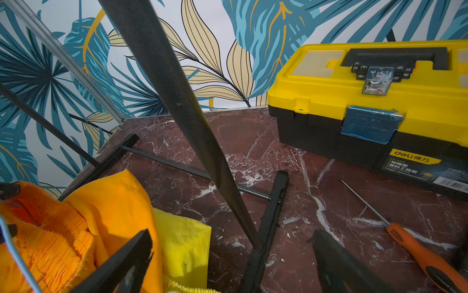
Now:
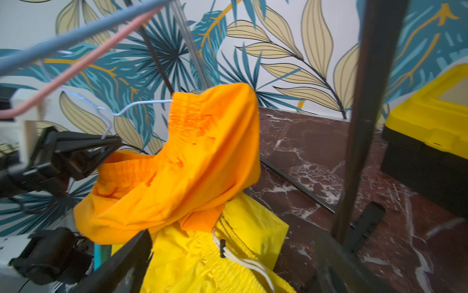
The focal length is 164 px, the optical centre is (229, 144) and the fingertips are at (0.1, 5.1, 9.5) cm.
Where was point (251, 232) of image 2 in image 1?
[169, 255]
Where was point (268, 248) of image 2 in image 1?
[193, 264]
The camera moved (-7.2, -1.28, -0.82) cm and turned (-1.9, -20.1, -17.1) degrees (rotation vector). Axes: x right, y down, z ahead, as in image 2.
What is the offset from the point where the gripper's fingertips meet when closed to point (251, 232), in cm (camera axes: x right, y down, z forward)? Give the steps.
Match in image 1: (169, 255)
Lens distortion: small
Without the rotation = (169, 255) rotated by (1.9, 20.1, 17.1) degrees = (203, 226)
Parallax in x = 203 - 251 = -48 px
Pixels from centre = 203 - 229 = -26 px
Depth = (focal length * move right - pixels from centre * move ahead) / parallax = (164 * (-7.2) - (-26) * (-0.82)) / (-48) = (-1180.8 - 21.32) / (-48) = -1202.12 / (-48) = 25.0 cm
Right of the camera ≈ 3.3 cm
Down from the camera ≈ 12.5 cm
From the fingertips = (right, down, depth) - fingertips = (3.3, 12.5, 25.0) - (0.1, 5.1, 9.5) = (3.2, 7.4, 15.5) cm
If I closed now, would that point be between the fingertips? no
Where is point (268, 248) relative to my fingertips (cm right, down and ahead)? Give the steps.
Match in image 1: (193, 264)
Lens distortion: small
Without the rotation = (193, 264) rotated by (1.9, 20.1, 17.1) degrees = (220, 244)
Parallax in x = 220 - 268 = -48 px
Pixels from centre = 220 - 229 = -9 px
Depth = (focal length * move right - pixels from centre * move ahead) / parallax = (164 * (-7.2) - (-9) * (-0.82)) / (-48) = (-1180.8 - 7.38) / (-48) = -1188.18 / (-48) = 24.8 cm
Right of the camera ≈ 5.9 cm
Down from the camera ≈ 14.7 cm
From the fingertips = (right, down, depth) - fingertips = (5.9, 14.7, 24.8) - (0.1, 5.1, 9.5) = (5.8, 9.6, 15.3) cm
If I closed now, would that point be between the fingertips? no
